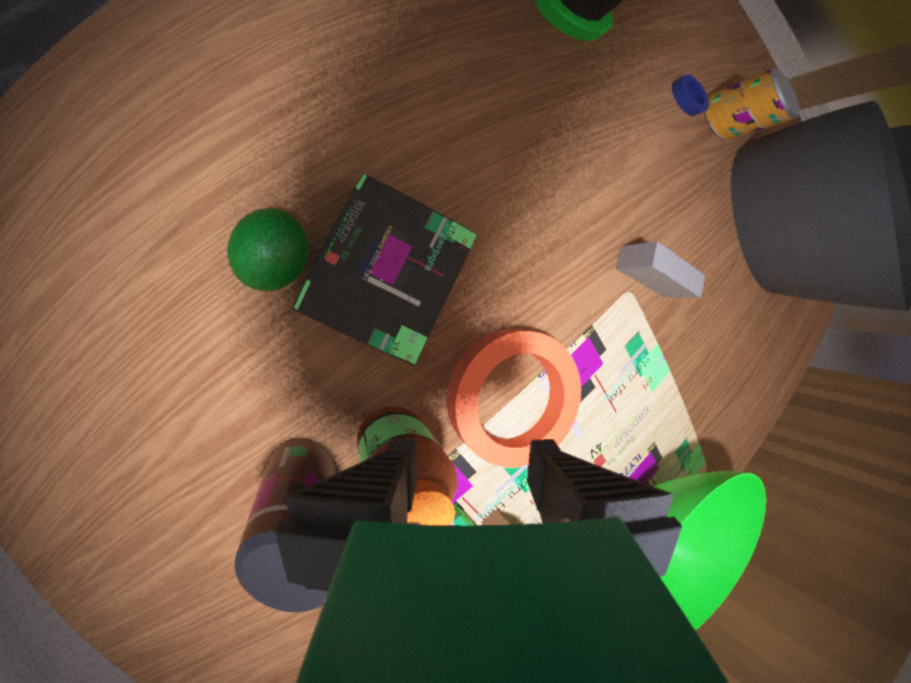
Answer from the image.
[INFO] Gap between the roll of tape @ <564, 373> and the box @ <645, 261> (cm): 10
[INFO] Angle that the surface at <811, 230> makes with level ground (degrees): 86
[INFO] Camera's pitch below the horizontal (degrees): 72
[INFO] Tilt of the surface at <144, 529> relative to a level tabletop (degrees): 0
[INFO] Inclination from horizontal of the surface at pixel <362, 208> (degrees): 0
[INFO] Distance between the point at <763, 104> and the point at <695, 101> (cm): 9
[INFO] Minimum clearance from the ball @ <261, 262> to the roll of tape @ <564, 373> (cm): 13
